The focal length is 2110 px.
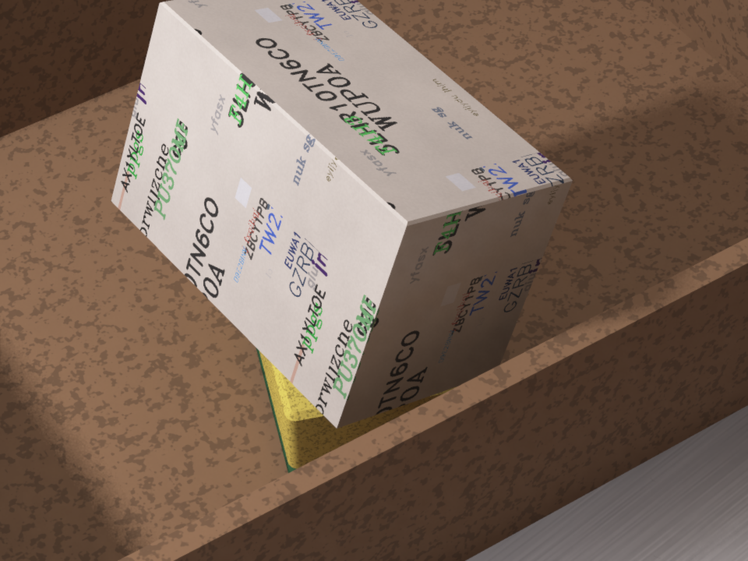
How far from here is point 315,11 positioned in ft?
2.157

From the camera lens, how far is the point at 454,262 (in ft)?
1.981

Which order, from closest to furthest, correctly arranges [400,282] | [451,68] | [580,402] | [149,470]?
[400,282]
[580,402]
[149,470]
[451,68]

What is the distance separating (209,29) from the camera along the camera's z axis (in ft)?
2.069

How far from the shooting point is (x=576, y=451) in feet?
2.139

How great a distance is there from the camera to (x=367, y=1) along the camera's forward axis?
837 mm

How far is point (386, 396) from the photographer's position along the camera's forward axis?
62.5 centimetres

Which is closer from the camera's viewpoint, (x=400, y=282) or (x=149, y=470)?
(x=400, y=282)

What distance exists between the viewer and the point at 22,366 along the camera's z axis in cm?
70.8

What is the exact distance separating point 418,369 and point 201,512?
0.297 ft

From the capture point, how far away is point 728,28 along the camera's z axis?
0.794 meters

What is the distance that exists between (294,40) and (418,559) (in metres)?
0.162

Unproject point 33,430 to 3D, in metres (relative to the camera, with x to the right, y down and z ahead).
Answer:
(-0.111, 0.049, 0.689)

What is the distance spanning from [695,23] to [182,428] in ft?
0.878

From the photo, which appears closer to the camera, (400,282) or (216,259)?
(400,282)

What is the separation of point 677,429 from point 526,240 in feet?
0.323

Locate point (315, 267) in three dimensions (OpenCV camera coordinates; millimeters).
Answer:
(-17, -4, 609)

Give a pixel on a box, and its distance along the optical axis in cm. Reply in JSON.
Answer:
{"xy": [335, 197], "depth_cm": 59.5}
